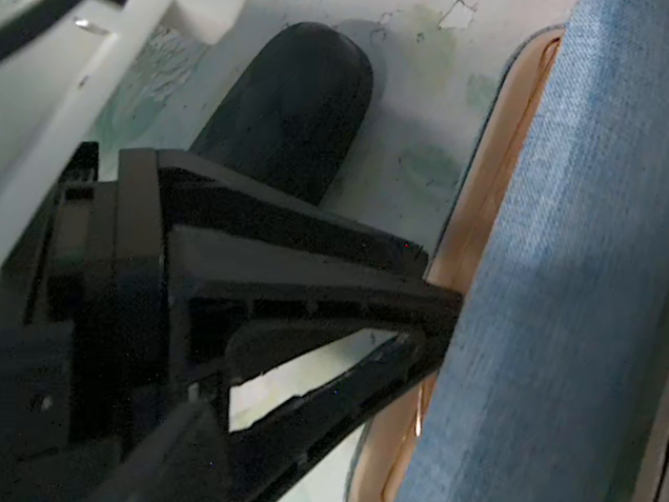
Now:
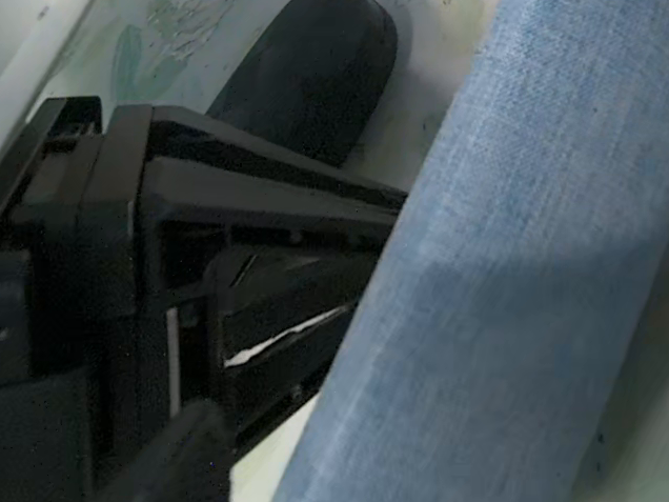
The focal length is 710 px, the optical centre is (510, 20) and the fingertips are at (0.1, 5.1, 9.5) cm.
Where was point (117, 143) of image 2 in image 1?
[132, 193]
